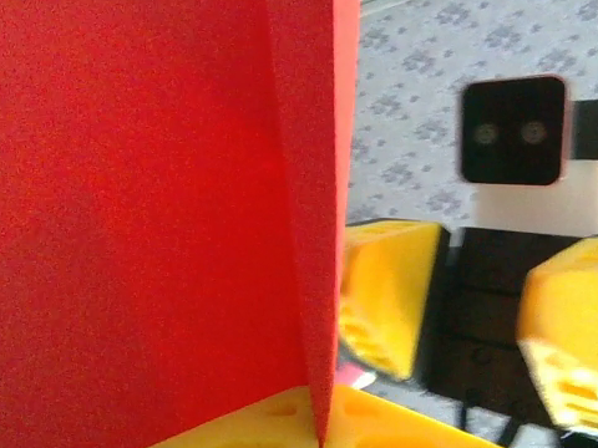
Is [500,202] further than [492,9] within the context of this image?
No

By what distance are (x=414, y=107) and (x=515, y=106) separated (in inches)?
23.67

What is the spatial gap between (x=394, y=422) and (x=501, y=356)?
119 mm

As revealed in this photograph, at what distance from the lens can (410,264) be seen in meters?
0.163

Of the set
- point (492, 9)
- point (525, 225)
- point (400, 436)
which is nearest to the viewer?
point (400, 436)

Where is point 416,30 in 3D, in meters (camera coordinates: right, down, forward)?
(0.186, -0.306, 0.768)

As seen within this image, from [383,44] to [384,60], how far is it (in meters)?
0.027

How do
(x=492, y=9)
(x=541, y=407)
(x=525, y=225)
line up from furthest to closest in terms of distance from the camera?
(x=492, y=9), (x=525, y=225), (x=541, y=407)

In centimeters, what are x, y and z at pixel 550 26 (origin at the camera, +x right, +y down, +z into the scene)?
(36.2, -28.4, 69.1)

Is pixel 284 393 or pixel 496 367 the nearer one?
pixel 284 393

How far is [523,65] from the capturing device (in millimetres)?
703

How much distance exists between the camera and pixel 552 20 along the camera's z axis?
0.690 meters

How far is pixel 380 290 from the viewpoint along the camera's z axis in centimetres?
14.7

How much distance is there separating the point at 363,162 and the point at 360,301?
0.669 meters

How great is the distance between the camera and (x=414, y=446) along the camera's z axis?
0.069 metres

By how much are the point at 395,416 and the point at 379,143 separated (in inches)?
28.88

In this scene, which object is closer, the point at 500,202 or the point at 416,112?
the point at 500,202

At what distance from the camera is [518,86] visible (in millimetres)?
185

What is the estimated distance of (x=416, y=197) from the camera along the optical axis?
0.755 meters

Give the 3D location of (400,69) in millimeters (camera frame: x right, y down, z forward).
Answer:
(162, -247, 775)

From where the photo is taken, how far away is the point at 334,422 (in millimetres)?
73

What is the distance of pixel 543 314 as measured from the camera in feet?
0.331
